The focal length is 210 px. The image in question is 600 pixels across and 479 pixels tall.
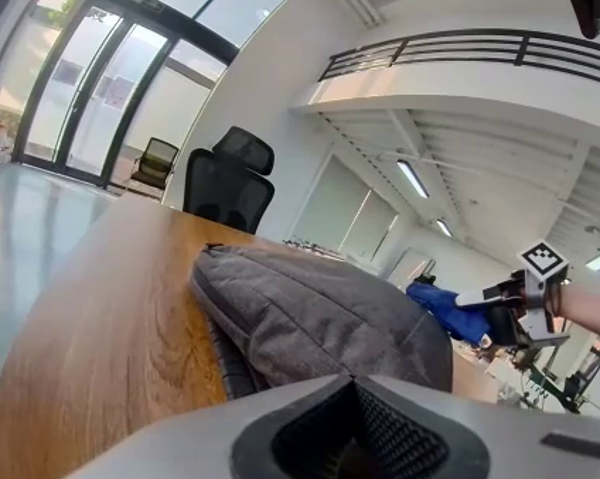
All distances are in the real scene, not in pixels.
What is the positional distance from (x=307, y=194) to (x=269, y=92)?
6.293 ft

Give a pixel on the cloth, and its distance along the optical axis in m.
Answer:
(449, 308), 0.285 m

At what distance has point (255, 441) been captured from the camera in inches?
1.93

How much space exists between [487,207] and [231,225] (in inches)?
153.74

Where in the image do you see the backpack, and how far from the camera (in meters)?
[319,315], 0.186 meters

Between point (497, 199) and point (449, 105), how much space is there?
2075 millimetres

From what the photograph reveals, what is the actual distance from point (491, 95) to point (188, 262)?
6.947ft

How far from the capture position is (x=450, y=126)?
197.8cm

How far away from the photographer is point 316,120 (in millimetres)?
3752

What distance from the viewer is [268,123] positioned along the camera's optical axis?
3.46 metres

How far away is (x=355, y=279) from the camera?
0.27 metres

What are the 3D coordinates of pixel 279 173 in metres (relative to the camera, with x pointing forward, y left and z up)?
(3.886, 0.385, 1.191)

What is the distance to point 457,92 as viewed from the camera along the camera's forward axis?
1316mm

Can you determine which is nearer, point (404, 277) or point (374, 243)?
point (404, 277)

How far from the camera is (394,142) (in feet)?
10.15

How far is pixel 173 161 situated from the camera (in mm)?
3186

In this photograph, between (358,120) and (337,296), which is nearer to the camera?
(337,296)

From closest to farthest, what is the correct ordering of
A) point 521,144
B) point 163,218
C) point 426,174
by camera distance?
point 163,218
point 521,144
point 426,174

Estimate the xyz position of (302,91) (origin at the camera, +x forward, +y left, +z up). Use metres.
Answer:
(3.437, 0.062, 2.566)
